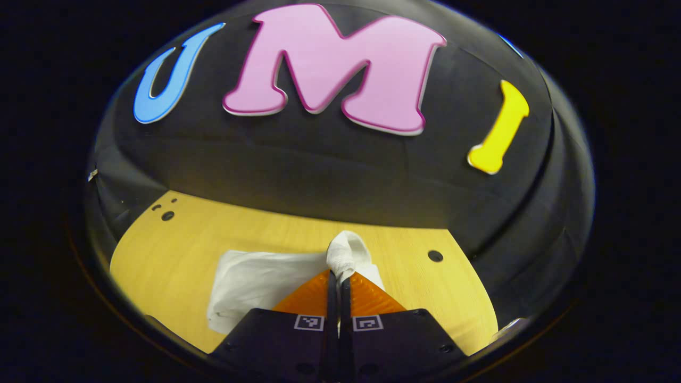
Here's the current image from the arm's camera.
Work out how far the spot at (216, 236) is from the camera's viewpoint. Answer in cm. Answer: 35.7 centimetres
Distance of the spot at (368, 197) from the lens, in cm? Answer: 39.0 centimetres
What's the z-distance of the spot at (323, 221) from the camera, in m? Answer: 0.497 metres
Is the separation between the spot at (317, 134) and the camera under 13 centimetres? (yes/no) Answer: No
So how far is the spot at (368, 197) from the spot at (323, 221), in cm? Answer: 17.9 centimetres
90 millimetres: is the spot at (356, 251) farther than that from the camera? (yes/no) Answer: Yes
